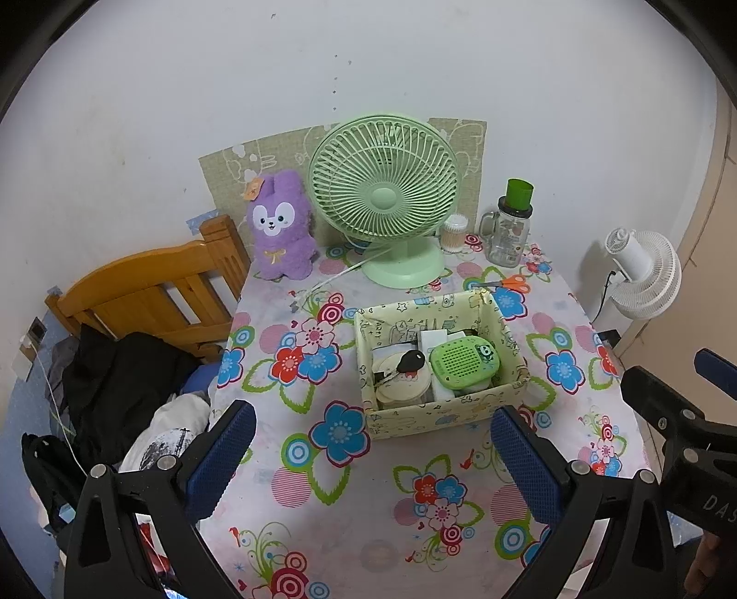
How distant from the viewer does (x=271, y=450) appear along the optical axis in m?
0.355

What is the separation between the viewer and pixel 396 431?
32.7 centimetres

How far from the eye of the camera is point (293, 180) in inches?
19.12

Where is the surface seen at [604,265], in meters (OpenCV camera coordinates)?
(0.841, -0.205, 0.749)

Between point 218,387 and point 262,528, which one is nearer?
point 262,528

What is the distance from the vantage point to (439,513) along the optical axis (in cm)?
28.5

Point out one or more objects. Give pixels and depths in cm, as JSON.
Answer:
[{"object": "green desk fan", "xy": [385, 198], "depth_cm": 34.9}, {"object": "pale yellow patterned box", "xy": [429, 417], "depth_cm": 30.2}, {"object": "wooden bed headboard", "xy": [148, 286], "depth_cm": 61.0}, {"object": "cotton-swab jar", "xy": [455, 233], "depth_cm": 55.7}, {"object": "black key", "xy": [410, 362], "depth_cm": 36.3}, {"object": "purple plush rabbit", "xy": [281, 226], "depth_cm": 50.1}]

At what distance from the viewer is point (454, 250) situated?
23.37 inches

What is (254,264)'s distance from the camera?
0.631 metres

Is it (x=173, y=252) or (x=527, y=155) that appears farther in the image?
(x=173, y=252)

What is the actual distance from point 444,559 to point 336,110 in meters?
0.715

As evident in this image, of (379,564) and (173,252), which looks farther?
(173,252)

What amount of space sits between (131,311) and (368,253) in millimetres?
784

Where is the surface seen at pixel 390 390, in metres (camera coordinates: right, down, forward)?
(0.024, 0.086, 0.351)

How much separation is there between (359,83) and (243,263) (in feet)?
1.522

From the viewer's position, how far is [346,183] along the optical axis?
0.339 meters

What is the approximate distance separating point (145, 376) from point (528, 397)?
0.963 metres

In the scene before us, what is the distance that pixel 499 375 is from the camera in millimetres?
357
